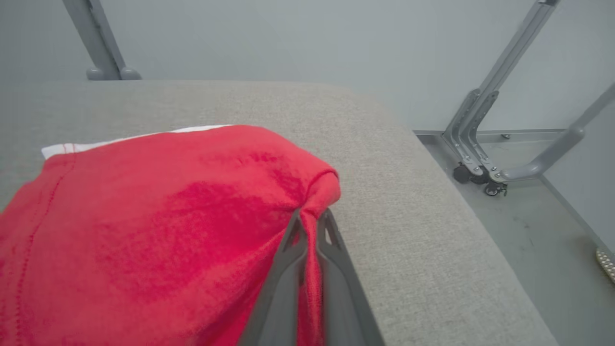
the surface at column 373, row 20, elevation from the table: 27 millimeters
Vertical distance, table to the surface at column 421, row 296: 0 millimeters
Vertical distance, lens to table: 139 millimeters
